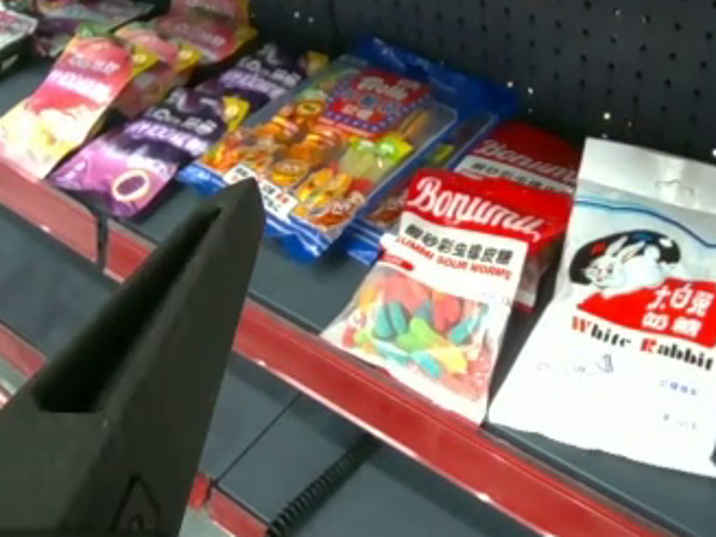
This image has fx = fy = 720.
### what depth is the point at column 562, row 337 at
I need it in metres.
0.431 m

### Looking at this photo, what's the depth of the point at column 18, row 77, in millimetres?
798 mm

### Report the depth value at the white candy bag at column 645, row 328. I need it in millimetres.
414 mm

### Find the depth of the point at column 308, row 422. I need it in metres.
0.905 m

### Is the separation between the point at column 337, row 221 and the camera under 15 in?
no

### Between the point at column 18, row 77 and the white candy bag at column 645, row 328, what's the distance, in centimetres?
68.7 cm

